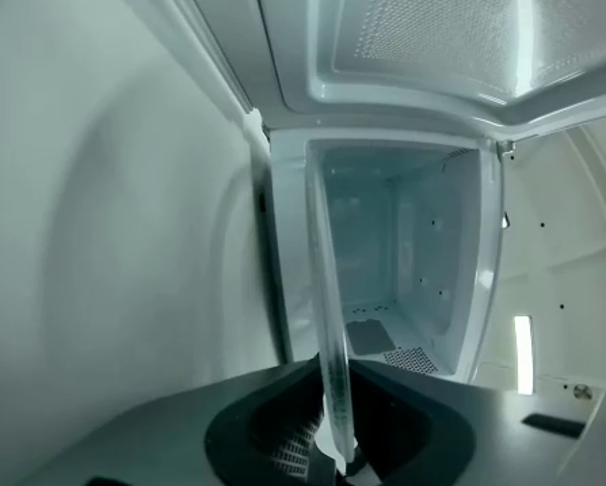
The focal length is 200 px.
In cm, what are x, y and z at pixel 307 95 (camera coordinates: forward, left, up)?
(10.7, 0.0, 8.7)

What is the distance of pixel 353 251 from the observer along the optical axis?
0.42 meters

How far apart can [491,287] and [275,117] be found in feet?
0.88

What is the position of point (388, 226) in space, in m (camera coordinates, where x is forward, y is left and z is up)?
(0.407, -0.180, 0.038)

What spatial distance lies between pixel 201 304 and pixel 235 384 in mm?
38

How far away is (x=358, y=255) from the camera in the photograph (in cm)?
42.2

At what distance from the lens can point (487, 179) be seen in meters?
0.15

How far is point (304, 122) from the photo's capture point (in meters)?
0.14

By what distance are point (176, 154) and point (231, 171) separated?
61 millimetres

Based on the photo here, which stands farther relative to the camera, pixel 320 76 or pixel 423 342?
pixel 423 342

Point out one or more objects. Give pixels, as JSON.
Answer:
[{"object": "clear glass turntable plate", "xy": [328, 315]}]

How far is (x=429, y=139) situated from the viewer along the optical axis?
149 millimetres

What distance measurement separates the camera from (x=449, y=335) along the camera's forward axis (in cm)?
20.9

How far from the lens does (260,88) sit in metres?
0.10

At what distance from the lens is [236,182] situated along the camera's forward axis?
0.477 ft

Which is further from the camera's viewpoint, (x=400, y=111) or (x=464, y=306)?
(x=464, y=306)

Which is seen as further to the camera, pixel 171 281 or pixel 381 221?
pixel 381 221

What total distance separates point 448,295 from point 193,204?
306 mm
